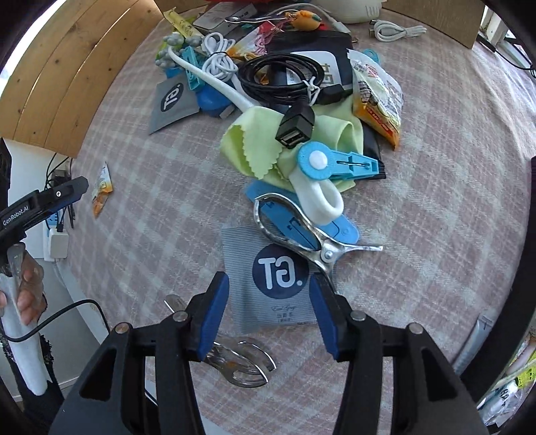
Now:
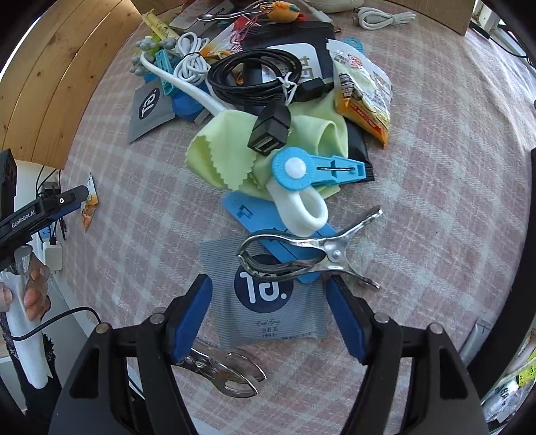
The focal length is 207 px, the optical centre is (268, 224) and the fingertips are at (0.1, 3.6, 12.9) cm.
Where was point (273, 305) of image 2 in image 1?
[289, 292]
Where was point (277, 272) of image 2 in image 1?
[294, 259]
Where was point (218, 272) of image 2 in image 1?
[237, 258]
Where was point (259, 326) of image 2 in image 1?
[275, 312]
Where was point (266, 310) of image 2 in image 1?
[282, 296]
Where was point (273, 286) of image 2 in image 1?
[290, 273]
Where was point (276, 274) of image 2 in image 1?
[293, 261]
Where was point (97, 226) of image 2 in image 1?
[110, 213]
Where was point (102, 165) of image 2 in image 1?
[118, 154]
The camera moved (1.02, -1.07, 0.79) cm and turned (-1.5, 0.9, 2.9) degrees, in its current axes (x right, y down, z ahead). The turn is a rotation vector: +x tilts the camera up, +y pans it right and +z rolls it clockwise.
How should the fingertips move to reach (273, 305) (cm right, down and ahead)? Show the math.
In image 1: (289, 292)
Lens distortion: too large to triangulate
Estimated depth ≈ 12.0 cm
Right of the camera ≈ 0.3 cm
Down from the camera ≈ 5.0 cm
From the fingertips = (right, down, depth) - fingertips = (0.3, 5.0, 12.0) - (0.1, 3.6, 12.9) = (0.2, 1.4, -0.9) cm
Between the fingers? maybe
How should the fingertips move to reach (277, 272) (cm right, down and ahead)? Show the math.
In image 1: (294, 259)
Lens distortion: small
Without the rotation = (294, 259) rotated by (1.5, -0.9, -2.9) degrees = (292, 252)
Parallax in y = 252 - 272 = -20 px
Pixels from centre = 252 - 224 = 28 px
Depth = (focal length * move down - pixels from centre * move ahead) / parallax = (207 * (-1.07) - 28 * 0.79) / (-20) = (-221.49 - 22.12) / (-20) = -243.61 / (-20) = 12.2 cm
Right of the camera = (x - centre x) * depth / focal length = (277 - 268) * 12.2 / 207 = 0.5 cm
Down from the camera = (y - centre y) * depth / focal length = (272 - 224) * 12.2 / 207 = 2.8 cm
From the fingertips = (right, down, depth) - fingertips = (0.5, 2.8, 12.2) - (0.1, 3.6, 12.9) = (0.4, -0.8, -0.7) cm
Between the fingers? yes
